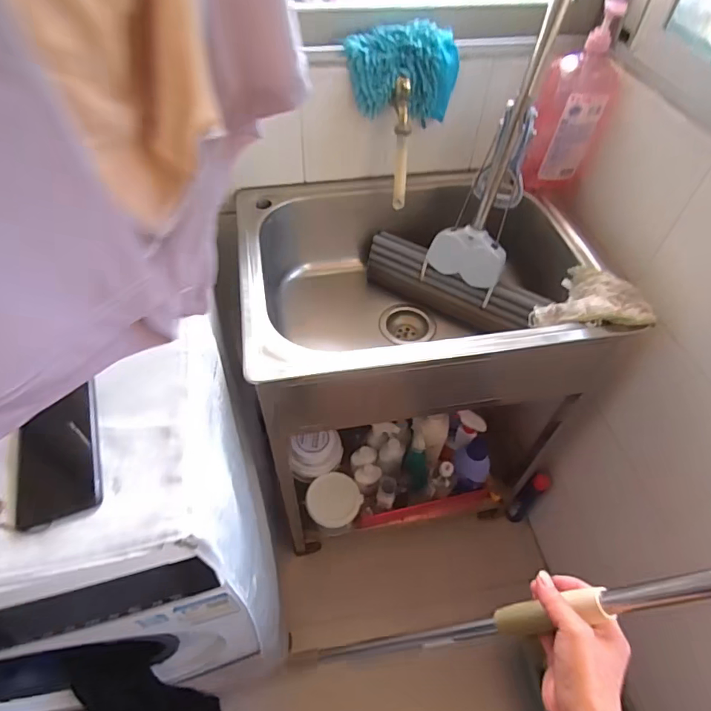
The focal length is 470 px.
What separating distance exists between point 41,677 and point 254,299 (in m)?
0.660

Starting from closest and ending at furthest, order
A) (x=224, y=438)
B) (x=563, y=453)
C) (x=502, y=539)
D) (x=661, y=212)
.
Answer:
(x=224, y=438)
(x=661, y=212)
(x=563, y=453)
(x=502, y=539)

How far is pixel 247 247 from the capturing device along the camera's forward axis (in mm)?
768

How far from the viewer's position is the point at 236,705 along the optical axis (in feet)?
3.512

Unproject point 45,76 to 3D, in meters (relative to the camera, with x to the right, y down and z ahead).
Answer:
(-0.111, -0.100, 0.169)

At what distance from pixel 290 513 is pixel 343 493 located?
127mm

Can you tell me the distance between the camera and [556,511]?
1120 mm

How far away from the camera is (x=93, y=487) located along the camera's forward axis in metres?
0.460

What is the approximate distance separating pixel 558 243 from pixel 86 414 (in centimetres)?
75.6

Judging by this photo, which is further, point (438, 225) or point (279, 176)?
point (438, 225)

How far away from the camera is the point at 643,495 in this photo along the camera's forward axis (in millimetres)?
837

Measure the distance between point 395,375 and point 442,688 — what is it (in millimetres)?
706

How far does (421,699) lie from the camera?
3.500 ft

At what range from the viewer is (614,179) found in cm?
80.9

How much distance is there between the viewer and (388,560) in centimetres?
127.2

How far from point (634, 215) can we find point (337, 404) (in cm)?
65.7

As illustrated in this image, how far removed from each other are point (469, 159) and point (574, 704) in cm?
82.9

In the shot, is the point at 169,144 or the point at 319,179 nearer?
the point at 169,144

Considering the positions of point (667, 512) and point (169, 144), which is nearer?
point (169, 144)

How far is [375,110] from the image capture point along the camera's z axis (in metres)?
0.772

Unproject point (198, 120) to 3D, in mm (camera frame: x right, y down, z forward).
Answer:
(-74, -110, 221)

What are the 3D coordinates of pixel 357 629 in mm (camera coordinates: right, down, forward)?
(4, 722, 1252)

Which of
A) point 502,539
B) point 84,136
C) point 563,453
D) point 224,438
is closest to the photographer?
point 84,136
